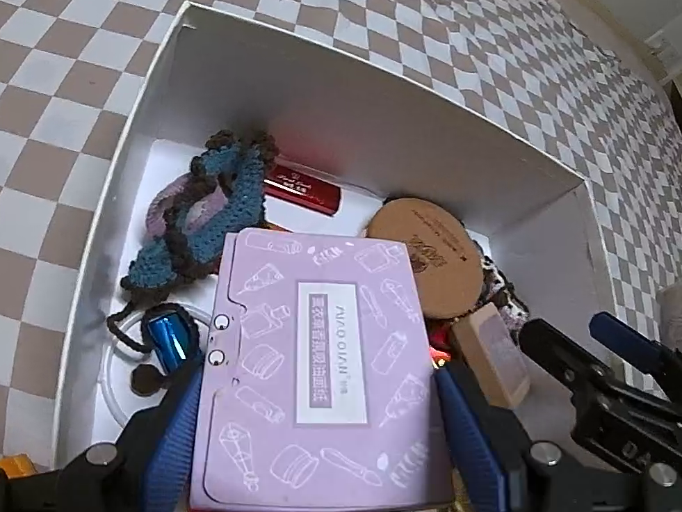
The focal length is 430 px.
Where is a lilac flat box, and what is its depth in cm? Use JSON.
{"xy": [315, 375], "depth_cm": 11.3}
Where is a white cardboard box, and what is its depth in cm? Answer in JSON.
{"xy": [379, 88], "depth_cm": 22.4}
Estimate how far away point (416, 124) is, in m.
0.250
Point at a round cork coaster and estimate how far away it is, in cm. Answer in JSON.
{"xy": [424, 253], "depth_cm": 29.9}
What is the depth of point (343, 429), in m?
0.103
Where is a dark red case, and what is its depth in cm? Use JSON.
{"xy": [302, 190], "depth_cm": 29.3}
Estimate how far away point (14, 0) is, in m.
0.236
